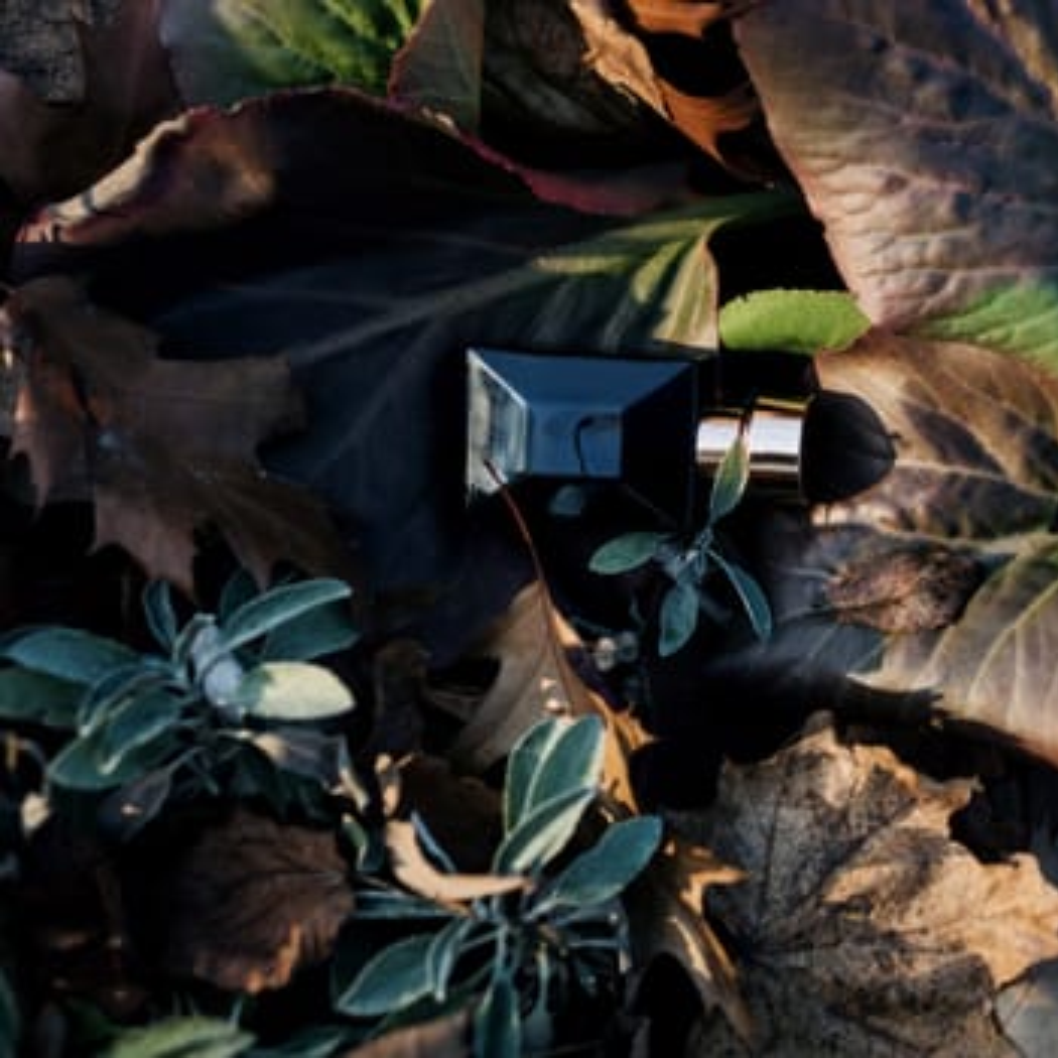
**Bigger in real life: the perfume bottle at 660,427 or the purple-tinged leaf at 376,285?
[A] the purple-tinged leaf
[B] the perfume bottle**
A

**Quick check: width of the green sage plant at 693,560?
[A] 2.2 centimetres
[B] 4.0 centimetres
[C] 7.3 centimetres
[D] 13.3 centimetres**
B

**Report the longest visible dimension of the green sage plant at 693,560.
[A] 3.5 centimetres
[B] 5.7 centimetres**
B

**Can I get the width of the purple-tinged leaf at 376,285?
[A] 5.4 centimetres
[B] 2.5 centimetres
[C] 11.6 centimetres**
C

